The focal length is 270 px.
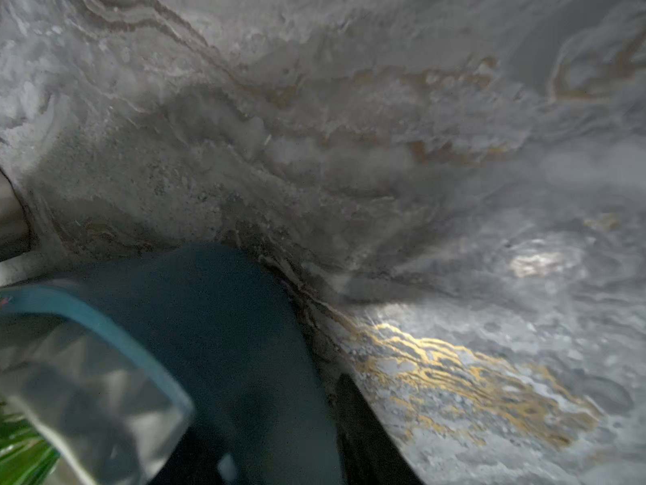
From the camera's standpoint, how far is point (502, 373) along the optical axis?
0.374 ft

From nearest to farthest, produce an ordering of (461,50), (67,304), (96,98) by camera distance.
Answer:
(67,304)
(461,50)
(96,98)

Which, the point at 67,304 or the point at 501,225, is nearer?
the point at 67,304

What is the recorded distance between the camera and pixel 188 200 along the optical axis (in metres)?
0.131

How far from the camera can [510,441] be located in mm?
123

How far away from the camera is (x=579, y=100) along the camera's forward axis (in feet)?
0.264

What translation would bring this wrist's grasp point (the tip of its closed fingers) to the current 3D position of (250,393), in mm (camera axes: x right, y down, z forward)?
(-10, -7, -16)

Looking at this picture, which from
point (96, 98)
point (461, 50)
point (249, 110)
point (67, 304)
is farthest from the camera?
point (96, 98)

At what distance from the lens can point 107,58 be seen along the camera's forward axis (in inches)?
4.57

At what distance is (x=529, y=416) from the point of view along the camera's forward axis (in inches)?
4.60

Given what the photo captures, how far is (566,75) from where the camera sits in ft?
0.261

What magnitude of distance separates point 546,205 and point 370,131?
5.7 cm

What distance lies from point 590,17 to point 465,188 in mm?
44

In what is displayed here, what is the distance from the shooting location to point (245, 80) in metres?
0.102

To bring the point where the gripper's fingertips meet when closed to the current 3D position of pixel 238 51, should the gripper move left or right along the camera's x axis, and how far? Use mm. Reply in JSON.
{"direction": "left", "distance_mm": 21}

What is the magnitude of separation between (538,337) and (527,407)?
1.19 inches

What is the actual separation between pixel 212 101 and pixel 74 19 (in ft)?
0.280

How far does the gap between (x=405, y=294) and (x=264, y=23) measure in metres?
0.108

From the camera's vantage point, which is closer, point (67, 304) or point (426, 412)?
point (67, 304)

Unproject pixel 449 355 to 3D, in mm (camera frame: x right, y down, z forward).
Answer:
(50, 42, 118)

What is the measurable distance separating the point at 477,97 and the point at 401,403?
4.76 inches

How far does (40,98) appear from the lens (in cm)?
13.8

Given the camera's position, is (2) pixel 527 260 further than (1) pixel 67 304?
Yes

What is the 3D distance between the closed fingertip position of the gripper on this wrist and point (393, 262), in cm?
5.9

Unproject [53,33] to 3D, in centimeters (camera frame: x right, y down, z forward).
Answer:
(-13.9, -10.0, 12.0)

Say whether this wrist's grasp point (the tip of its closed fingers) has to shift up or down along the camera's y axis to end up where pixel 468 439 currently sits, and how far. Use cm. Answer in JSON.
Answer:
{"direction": "down", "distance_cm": 3.1}

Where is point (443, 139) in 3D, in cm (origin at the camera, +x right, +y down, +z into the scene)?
(3.7, -3.1, 9.2)
